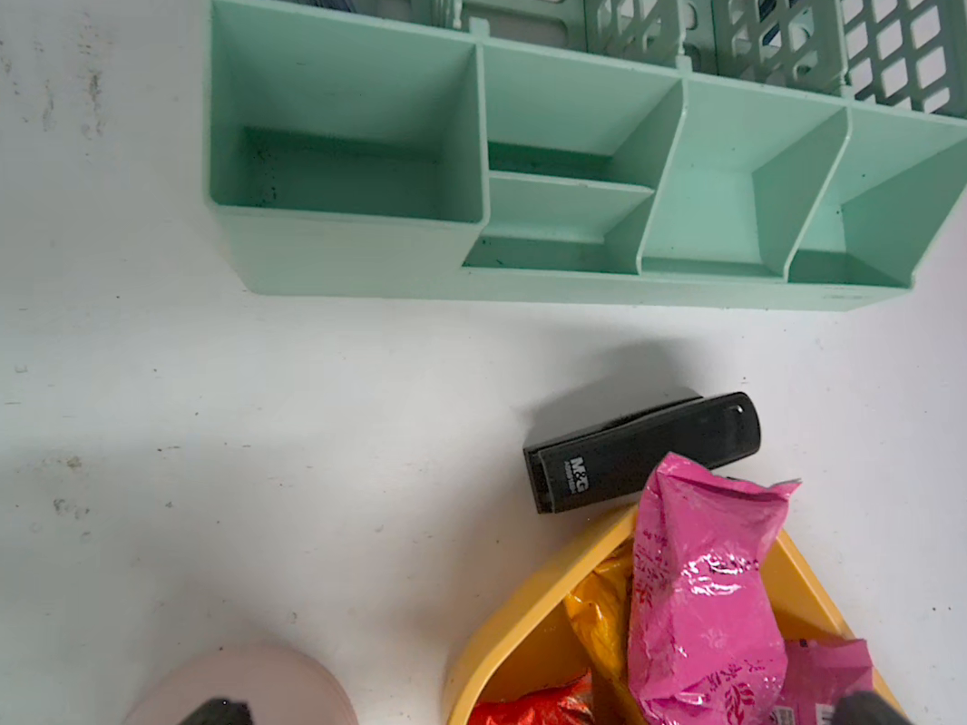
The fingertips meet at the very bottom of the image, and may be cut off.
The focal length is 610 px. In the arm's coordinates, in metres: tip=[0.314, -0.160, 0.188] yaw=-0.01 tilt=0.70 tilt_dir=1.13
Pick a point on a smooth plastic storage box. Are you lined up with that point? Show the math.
Smooth plastic storage box: at (734, 142)
Where the gripper would land if it went straight down: (409, 570)
Error right in the image ≈ 0.136 m
Error up in the image ≈ 0.180 m
Image right, in the arm's axes = (cos(yaw), sin(yaw)) = (cos(-0.01), sin(-0.01)) = (1.000, -0.010)
Image up, in the arm's axes = (-sin(yaw), cos(yaw)) = (0.010, 1.000)
Move = error right × image right + error up × image up = 0.136 × (1.000, -0.010) + 0.180 × (0.010, 1.000) = (0.138, 0.179) m
Goal = tip + move = (0.314, -0.160) + (0.138, 0.179) = (0.452, 0.019) m
Length of the move = √(0.138² + 0.179²) = 0.226 m
Lined up (within 0.02 m)? 0.226 ≥ 0.02, so no
